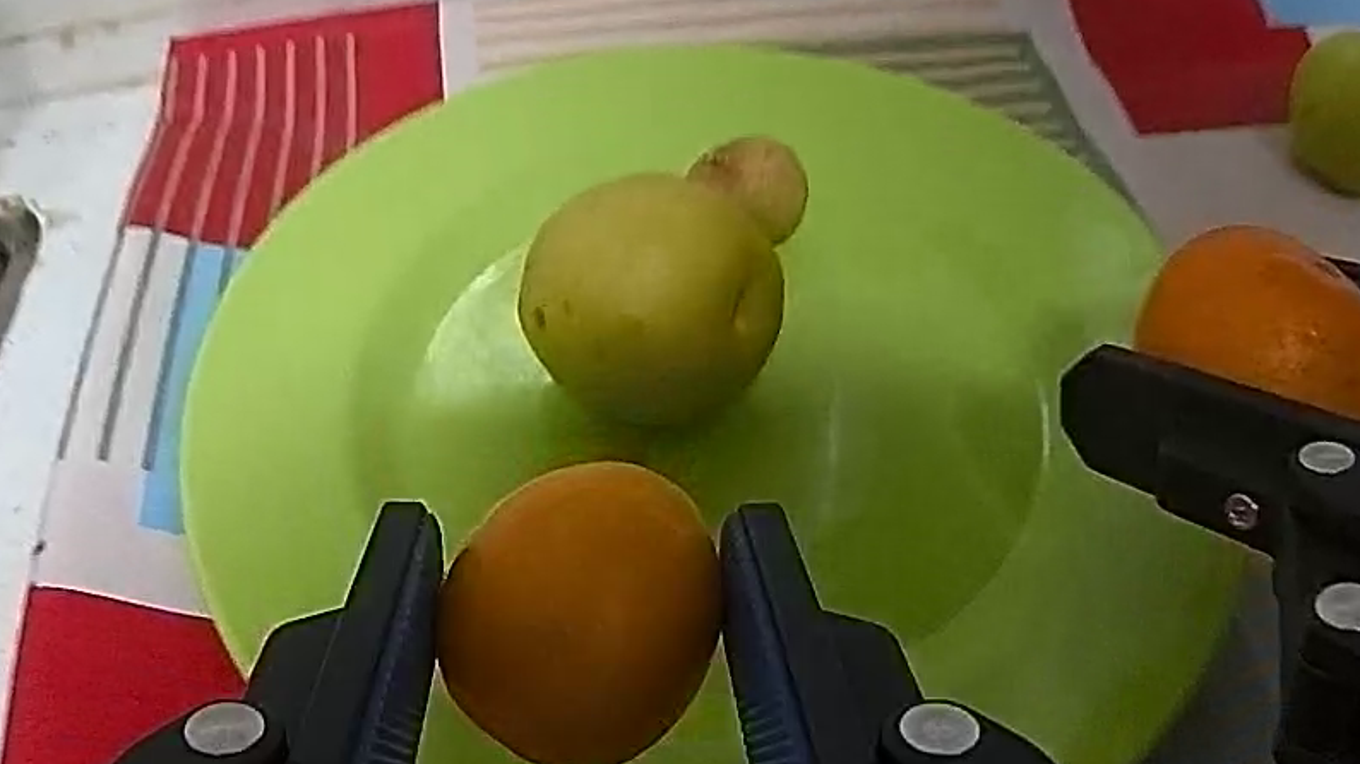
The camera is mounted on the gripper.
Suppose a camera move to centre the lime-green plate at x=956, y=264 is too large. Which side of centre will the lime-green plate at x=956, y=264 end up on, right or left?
left
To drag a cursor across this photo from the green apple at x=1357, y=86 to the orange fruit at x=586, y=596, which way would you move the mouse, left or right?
left
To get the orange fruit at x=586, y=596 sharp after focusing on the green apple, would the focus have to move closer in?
yes
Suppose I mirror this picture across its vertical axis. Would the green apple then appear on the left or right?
left
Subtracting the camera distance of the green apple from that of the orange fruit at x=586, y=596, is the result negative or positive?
negative
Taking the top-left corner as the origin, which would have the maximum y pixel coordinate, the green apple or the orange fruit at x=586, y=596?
the orange fruit
